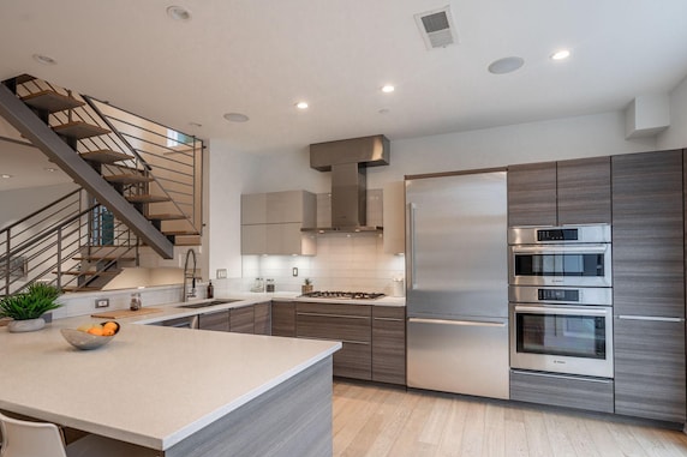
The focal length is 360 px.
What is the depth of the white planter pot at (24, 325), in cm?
220.1
